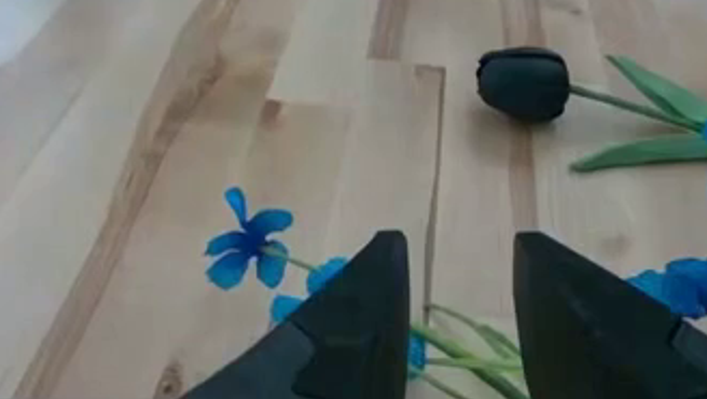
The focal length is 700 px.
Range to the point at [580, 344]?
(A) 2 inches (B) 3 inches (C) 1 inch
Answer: (B)
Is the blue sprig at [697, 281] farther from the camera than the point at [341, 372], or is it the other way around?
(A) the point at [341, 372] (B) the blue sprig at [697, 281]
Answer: (B)
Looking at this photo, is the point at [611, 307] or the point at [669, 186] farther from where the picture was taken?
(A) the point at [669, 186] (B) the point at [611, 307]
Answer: (A)
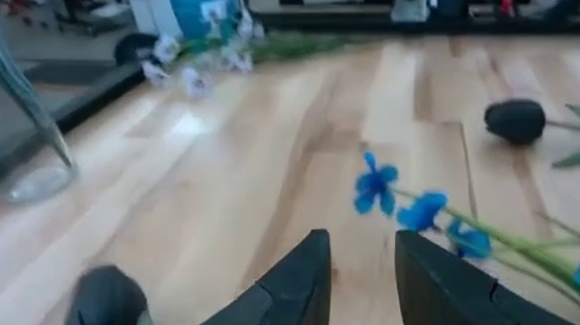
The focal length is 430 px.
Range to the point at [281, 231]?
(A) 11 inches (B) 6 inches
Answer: (A)
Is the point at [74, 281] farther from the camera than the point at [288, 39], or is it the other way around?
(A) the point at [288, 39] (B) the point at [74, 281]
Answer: (A)
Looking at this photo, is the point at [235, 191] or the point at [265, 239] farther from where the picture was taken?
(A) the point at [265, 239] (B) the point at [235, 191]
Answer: (B)
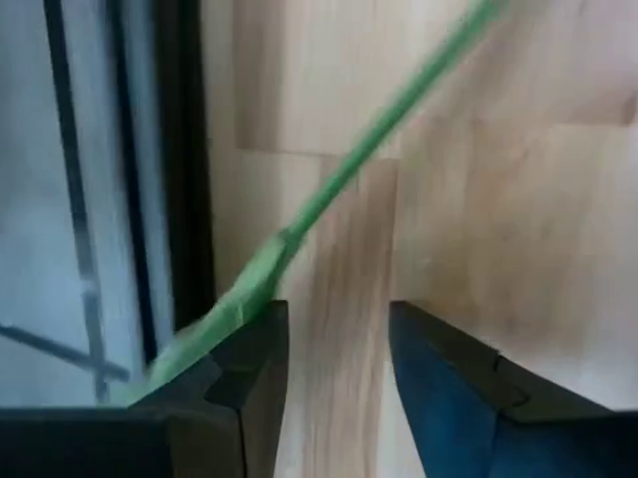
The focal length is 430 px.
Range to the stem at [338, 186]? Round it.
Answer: 4 inches
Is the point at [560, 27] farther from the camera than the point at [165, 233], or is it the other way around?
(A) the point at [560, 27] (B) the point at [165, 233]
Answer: (B)
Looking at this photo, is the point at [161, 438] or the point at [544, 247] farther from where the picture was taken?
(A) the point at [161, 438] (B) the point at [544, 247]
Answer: (B)
